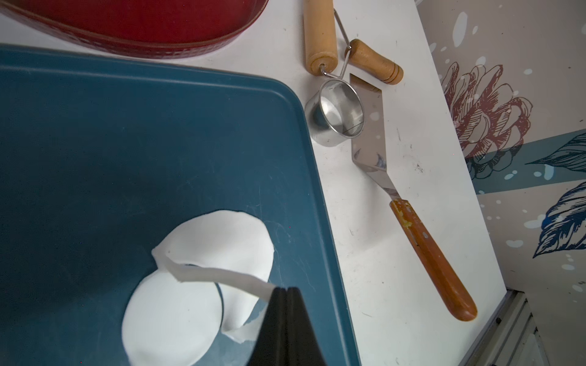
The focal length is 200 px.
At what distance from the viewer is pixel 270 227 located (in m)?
0.198

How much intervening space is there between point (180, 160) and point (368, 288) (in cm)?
24.6

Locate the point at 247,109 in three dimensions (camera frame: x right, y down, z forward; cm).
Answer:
(-4.3, -6.7, 21.2)

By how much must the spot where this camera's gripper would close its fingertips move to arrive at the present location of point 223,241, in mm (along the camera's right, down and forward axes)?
(-55, -2, 77)

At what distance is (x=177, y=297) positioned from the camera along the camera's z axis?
149 mm

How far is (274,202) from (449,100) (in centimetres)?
56.4

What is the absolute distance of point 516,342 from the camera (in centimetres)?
39.7

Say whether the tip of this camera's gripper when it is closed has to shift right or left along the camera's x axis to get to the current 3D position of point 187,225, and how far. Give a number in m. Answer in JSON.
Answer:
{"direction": "left", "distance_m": 0.080}

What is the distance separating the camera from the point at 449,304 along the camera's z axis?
17.9 cm

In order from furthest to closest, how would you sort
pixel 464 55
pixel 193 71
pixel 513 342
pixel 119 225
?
1. pixel 464 55
2. pixel 513 342
3. pixel 193 71
4. pixel 119 225

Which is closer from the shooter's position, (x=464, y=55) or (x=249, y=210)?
(x=249, y=210)

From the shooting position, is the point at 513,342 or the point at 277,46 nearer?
the point at 277,46

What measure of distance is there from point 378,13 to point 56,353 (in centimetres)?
57.1

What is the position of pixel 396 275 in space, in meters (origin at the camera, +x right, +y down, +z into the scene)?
(0.144, 0.122, 0.277)

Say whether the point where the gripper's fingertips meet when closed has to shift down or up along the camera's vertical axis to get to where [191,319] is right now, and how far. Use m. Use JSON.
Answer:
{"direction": "down", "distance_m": 0.046}

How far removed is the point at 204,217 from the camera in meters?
0.170

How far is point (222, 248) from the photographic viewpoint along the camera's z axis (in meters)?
0.171

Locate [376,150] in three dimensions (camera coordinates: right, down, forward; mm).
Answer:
(130, -40, 308)

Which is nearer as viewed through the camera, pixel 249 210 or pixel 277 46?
pixel 249 210

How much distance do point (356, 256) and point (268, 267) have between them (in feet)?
0.394

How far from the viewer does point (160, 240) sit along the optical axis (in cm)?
15.4

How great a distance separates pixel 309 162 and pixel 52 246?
20.8 centimetres

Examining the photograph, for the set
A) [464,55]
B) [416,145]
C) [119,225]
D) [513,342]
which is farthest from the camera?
[464,55]

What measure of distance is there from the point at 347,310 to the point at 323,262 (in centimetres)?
5.0

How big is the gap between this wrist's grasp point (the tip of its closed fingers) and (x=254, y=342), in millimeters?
110

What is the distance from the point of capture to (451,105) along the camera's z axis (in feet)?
1.698

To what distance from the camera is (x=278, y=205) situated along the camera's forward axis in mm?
206
